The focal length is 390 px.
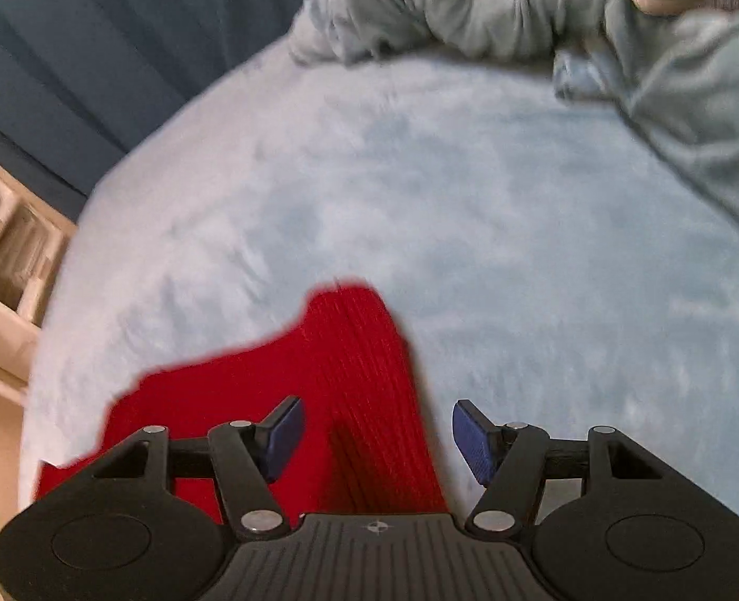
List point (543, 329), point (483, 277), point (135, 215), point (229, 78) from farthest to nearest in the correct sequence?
1. point (229, 78)
2. point (135, 215)
3. point (483, 277)
4. point (543, 329)

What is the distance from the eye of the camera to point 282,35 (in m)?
0.981

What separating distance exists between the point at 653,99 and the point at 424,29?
1.329 ft

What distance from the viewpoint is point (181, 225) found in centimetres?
56.2

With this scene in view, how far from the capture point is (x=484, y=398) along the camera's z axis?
0.770 ft

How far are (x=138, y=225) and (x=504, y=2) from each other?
2.351ft

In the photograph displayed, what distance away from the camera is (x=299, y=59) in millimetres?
748

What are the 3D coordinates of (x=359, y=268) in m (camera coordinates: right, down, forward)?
(-0.009, -0.028, 0.341)

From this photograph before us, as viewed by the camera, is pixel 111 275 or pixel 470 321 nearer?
pixel 470 321

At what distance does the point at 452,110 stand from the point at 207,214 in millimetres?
365

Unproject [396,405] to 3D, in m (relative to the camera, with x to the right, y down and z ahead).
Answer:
(0.016, 0.064, 0.233)

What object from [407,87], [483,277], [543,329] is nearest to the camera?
[543,329]

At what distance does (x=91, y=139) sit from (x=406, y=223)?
1199 mm

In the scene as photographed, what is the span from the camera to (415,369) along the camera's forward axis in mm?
265

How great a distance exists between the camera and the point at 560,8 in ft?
0.880

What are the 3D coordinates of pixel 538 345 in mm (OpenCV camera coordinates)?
(108, 28, 236)

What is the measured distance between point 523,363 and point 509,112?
282mm

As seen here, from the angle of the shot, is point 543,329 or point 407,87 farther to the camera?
point 407,87

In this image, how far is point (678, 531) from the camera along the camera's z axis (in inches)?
1.64

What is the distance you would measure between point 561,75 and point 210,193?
1.703 feet

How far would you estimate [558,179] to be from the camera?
0.971ft

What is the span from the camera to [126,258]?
24.27 inches

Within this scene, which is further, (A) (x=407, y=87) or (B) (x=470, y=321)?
(A) (x=407, y=87)
